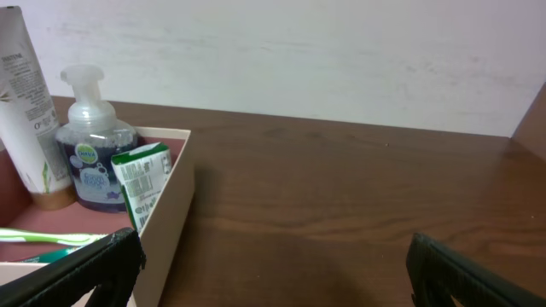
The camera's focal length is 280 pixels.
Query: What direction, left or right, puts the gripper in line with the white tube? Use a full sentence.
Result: To center on the white tube, the arm must translate left.
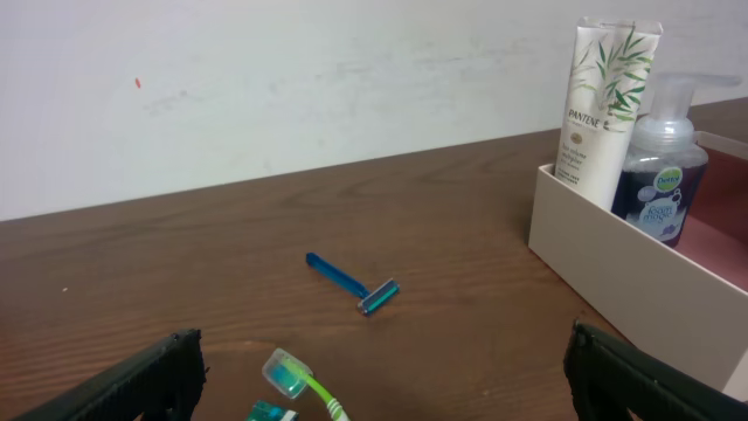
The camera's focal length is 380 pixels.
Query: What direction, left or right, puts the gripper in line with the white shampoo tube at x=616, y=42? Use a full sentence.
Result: To center on the white shampoo tube, the arm must translate right.
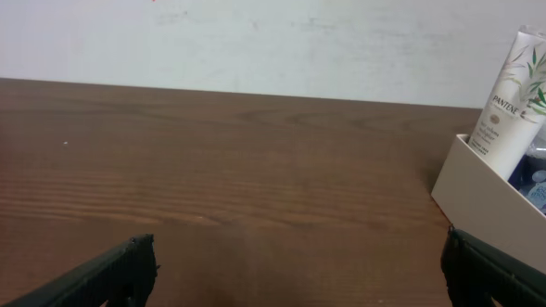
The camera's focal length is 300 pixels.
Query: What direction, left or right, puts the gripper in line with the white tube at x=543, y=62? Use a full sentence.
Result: To center on the white tube, the arm must translate right.
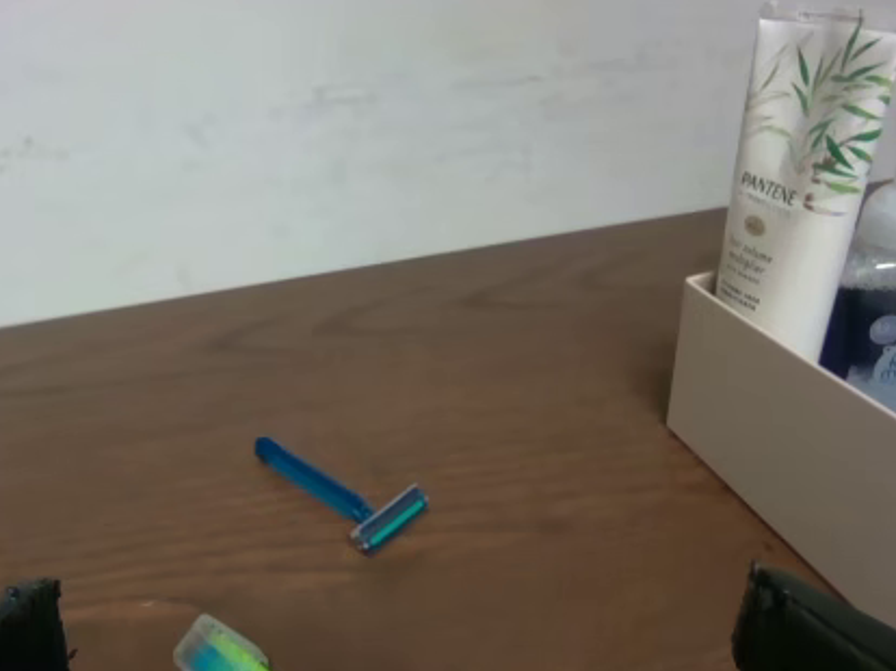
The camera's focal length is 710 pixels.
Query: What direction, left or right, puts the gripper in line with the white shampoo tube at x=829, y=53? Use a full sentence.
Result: To center on the white shampoo tube, the arm must translate right.
